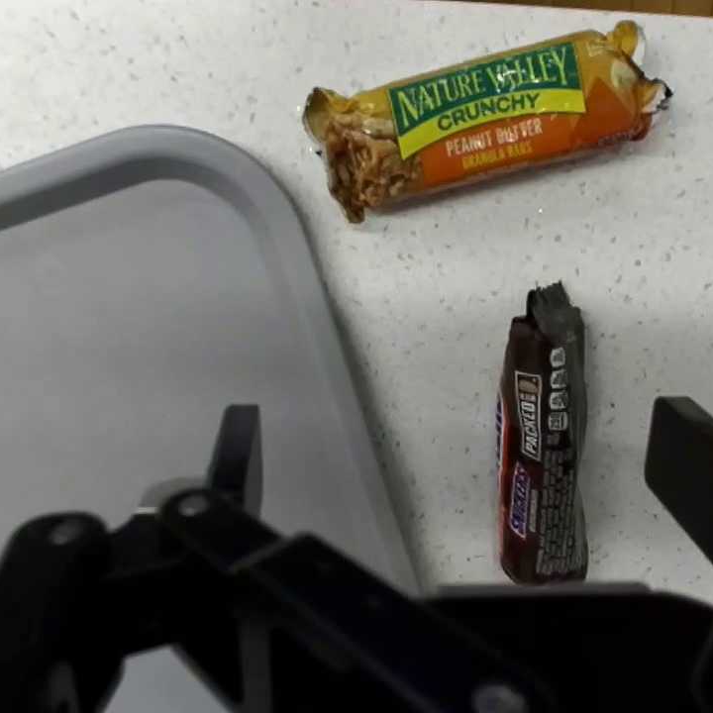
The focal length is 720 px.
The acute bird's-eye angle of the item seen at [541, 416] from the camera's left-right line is 86°.
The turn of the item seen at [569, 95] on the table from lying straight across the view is 16°.
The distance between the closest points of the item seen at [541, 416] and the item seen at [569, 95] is 4.7 centimetres.
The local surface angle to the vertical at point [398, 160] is 84°.
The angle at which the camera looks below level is 74°.
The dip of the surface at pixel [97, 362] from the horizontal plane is 0°.
